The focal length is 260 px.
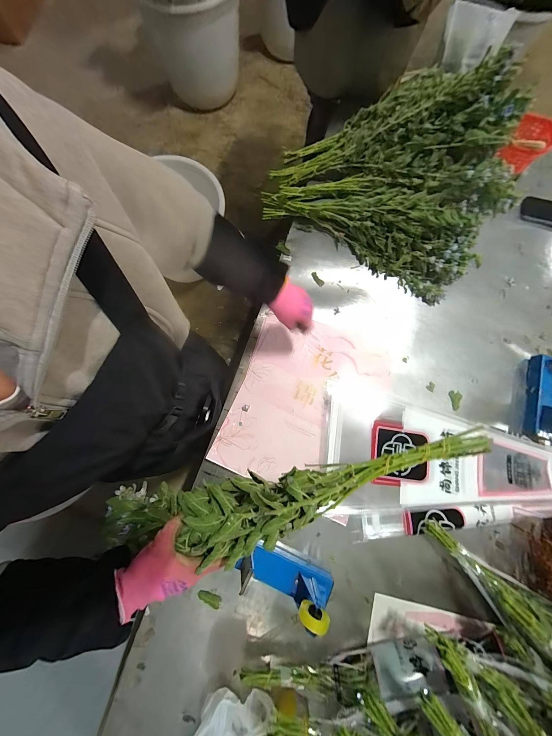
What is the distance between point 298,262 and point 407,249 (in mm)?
292

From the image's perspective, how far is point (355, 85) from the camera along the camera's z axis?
86.2cm

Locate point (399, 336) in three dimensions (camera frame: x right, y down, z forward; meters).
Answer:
(0.326, -0.084, 0.679)

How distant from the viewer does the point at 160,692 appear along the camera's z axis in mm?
519

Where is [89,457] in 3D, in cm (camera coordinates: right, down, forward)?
(-19.0, 9.0, 26.1)

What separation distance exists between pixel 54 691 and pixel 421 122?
60.00 inches

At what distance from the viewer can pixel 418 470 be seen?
1.949ft

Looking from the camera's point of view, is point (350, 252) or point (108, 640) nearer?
point (108, 640)

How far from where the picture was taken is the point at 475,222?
632mm

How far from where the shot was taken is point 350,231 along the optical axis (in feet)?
2.327

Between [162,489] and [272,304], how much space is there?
1.240ft

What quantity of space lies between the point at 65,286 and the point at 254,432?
50.2 centimetres

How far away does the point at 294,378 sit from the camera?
0.645 m

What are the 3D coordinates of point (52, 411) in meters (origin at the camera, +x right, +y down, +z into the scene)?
(-0.174, 0.034, 0.200)

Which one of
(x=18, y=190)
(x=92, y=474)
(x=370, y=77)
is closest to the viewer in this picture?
(x=18, y=190)

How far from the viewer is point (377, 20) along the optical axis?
0.662 meters

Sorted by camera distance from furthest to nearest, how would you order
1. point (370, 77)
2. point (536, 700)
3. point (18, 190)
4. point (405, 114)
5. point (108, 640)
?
point (370, 77)
point (405, 114)
point (536, 700)
point (108, 640)
point (18, 190)

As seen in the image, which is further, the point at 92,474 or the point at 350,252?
the point at 350,252

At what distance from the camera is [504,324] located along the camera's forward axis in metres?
0.701

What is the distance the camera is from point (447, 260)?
2.182 ft

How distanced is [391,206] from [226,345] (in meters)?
1.047

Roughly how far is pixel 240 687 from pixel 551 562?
2.289 feet

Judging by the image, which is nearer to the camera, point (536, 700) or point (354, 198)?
point (536, 700)
